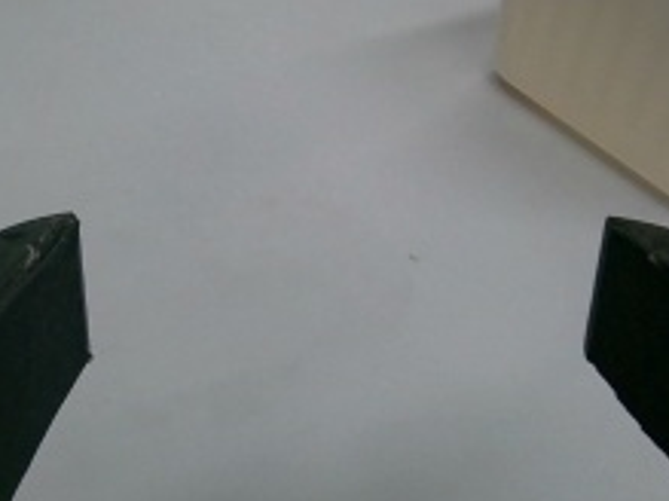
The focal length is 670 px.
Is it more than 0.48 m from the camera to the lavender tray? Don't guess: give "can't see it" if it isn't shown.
can't see it
